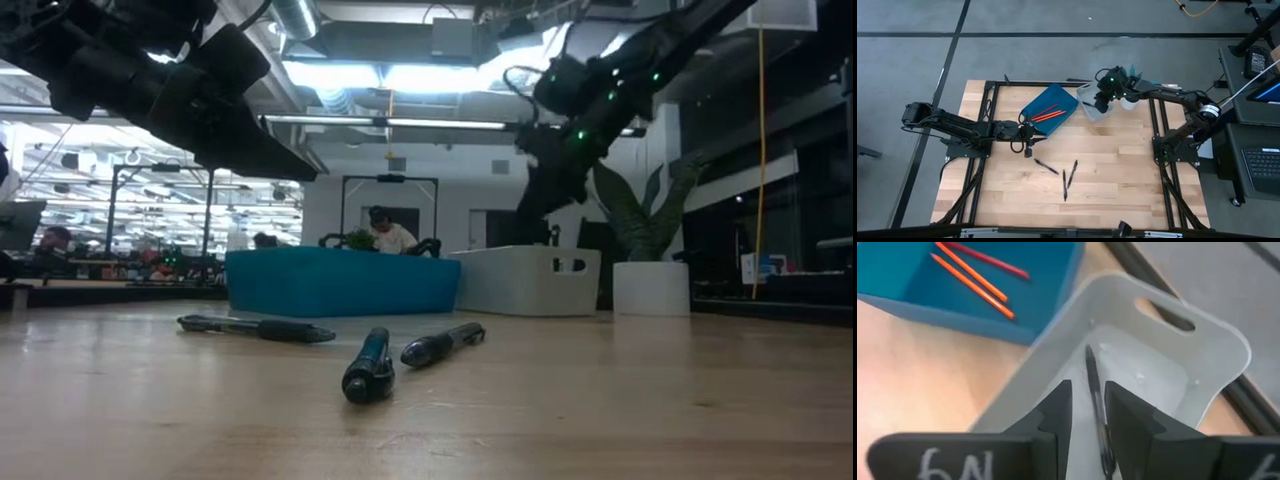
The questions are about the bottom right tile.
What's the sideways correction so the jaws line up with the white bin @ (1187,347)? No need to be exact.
11cm to the right.
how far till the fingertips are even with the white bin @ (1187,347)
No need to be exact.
10cm.
